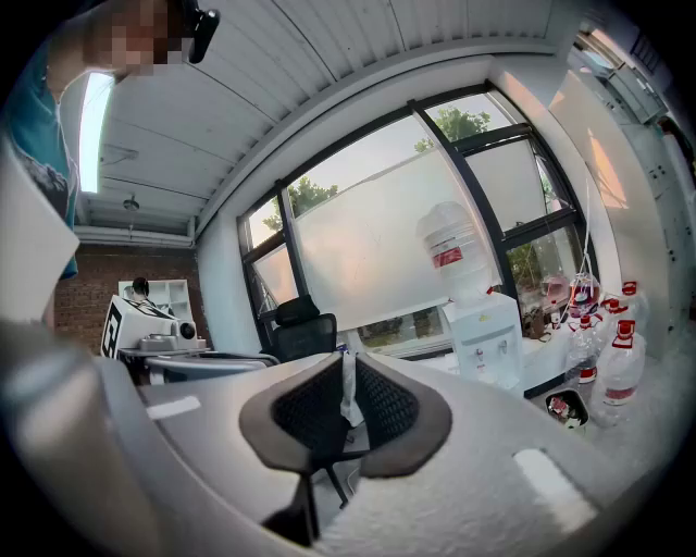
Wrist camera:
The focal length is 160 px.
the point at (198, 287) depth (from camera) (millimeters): 2233
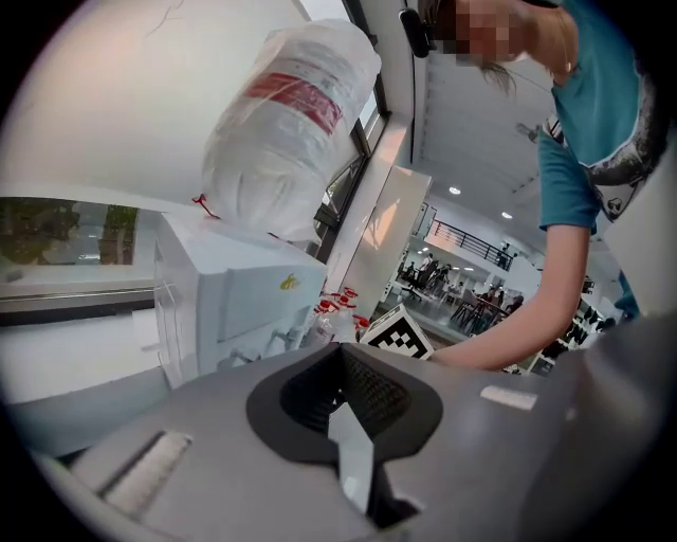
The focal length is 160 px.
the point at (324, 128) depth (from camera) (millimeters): 206
